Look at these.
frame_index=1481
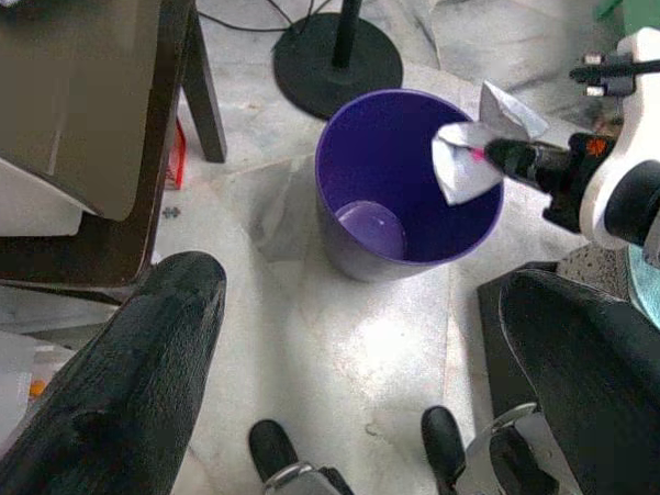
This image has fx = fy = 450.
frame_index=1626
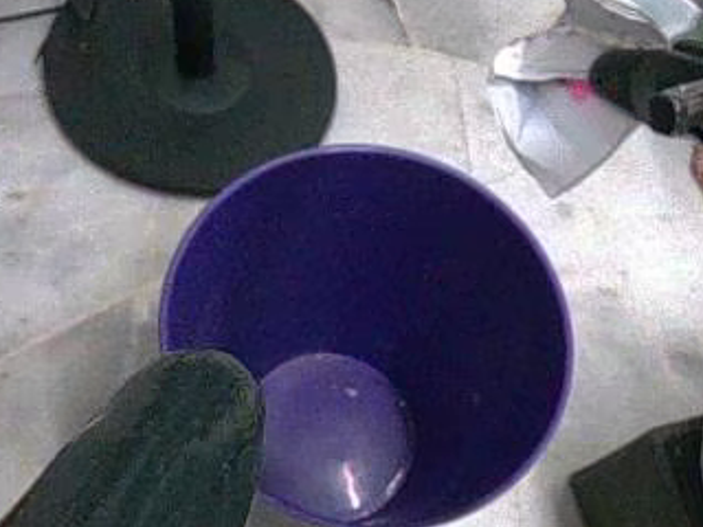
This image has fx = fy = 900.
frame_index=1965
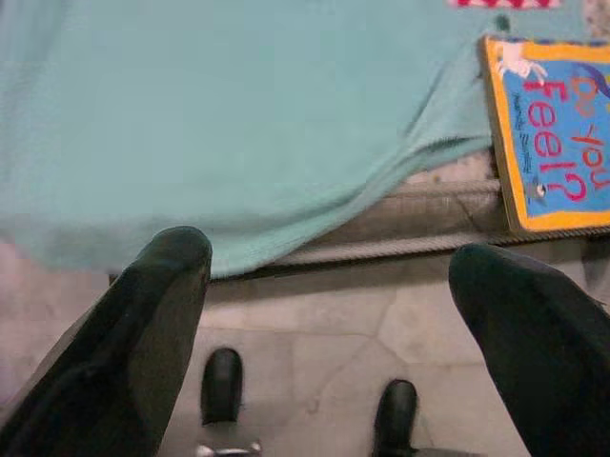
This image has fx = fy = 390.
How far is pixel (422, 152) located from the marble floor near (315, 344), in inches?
19.3 inches.

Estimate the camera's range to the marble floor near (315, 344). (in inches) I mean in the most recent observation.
27.8 inches.

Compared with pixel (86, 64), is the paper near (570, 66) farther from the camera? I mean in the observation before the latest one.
No.

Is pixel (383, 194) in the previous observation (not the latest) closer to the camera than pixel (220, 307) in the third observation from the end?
No.

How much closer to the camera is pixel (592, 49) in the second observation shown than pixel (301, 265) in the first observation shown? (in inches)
20.2 inches.

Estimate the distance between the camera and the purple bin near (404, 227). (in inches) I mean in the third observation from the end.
34.6 inches.

